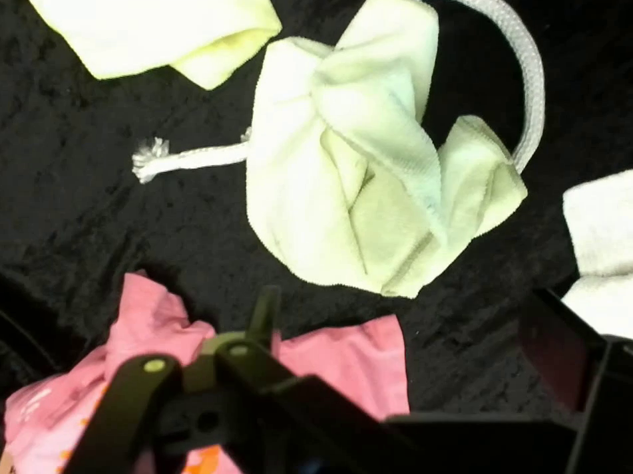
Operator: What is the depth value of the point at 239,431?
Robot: 0.116 meters, roughly.
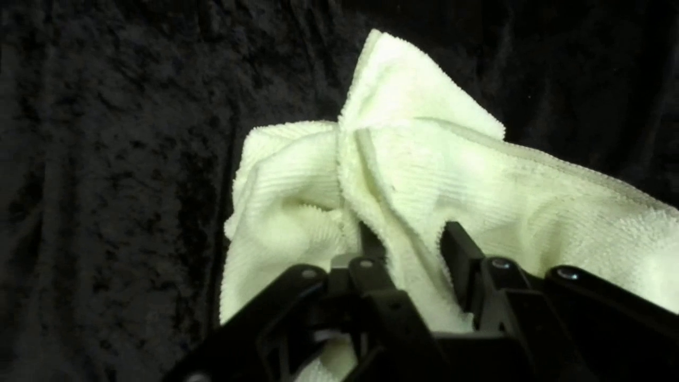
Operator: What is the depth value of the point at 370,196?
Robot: 0.149 meters, roughly.
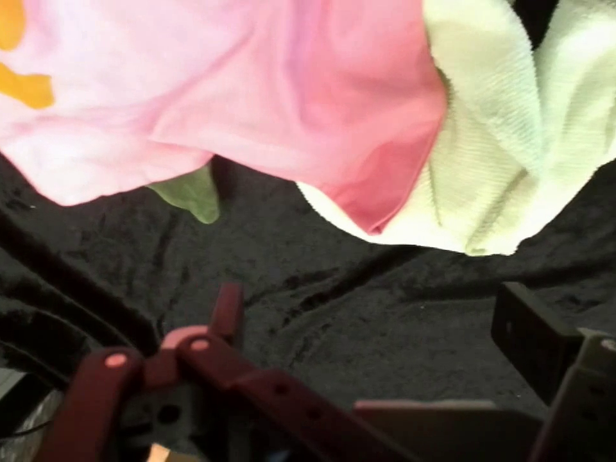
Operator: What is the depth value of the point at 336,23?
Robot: 0.215 meters, roughly.
